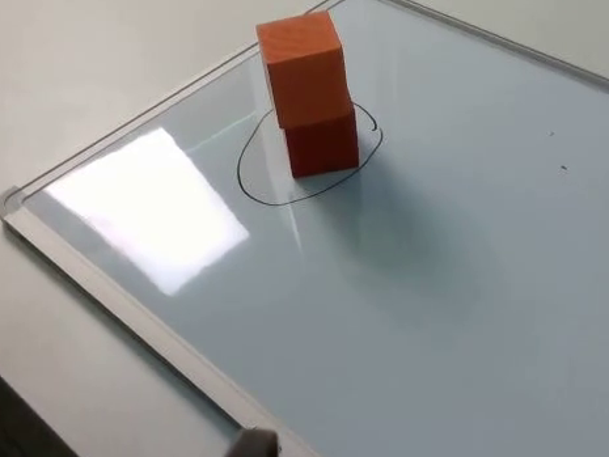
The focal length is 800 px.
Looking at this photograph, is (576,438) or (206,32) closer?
(576,438)

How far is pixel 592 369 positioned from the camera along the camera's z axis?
0.439m

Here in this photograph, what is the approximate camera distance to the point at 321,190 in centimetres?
56.8

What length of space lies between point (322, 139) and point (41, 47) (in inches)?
13.26

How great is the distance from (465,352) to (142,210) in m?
0.254

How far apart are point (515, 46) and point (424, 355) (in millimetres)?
330

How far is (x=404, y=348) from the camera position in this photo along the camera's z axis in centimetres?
46.0

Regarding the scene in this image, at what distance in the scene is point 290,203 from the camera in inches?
22.10

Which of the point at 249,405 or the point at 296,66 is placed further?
the point at 296,66

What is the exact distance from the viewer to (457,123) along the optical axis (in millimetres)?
610

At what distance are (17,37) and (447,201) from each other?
455 millimetres

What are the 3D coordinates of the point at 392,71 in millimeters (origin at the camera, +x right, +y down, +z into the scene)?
(72, -129, 669)

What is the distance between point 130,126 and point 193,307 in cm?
20.9

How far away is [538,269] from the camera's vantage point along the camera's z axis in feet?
1.629

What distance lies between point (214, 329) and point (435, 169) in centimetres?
20.2

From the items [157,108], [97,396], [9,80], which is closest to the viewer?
[97,396]

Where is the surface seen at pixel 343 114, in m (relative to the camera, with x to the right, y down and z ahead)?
(0.026, -0.076, 0.540)

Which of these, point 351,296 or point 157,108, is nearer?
point 351,296

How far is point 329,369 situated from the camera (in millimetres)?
454

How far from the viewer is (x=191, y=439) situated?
42.8 cm

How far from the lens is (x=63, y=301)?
51.3 cm

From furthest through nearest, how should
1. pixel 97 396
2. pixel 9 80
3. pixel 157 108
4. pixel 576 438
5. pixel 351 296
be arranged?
1. pixel 9 80
2. pixel 157 108
3. pixel 351 296
4. pixel 97 396
5. pixel 576 438

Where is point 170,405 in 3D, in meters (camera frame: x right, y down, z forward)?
(-0.075, 0.100, 0.446)
